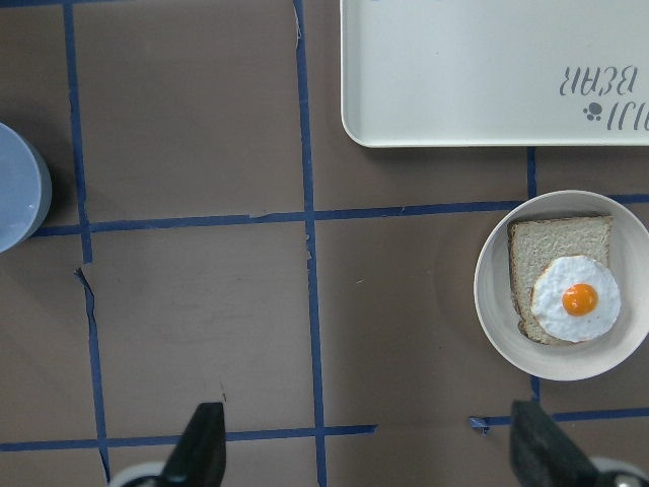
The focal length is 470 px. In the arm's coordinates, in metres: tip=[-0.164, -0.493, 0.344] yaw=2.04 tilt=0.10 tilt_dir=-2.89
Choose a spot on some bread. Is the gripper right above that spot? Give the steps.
Bread: at (539, 240)
Spot straight below the gripper: (335, 292)
Offset right in the picture ≈ 0.212 m
Offset up in the picture ≈ 0.052 m
Picture right, in the arm's axes = (cos(yaw), sin(yaw)) = (cos(2.04), sin(2.04)) = (-0.452, 0.892)
Picture up, in the arm's axes = (-sin(yaw), cos(yaw)) = (-0.892, -0.452)
Move = offset right × picture right + offset up × picture up = 0.212 × (-0.452, 0.892) + 0.052 × (-0.892, -0.452) = (-0.142, 0.166) m
Target = tip + move = (-0.164, -0.493) + (-0.142, 0.166) = (-0.306, -0.327) m
Length of the move = √((-0.142)² + 0.166²) = 0.218 m
Lined up (within 0.02 m)? 0.218 ≥ 0.02, so no
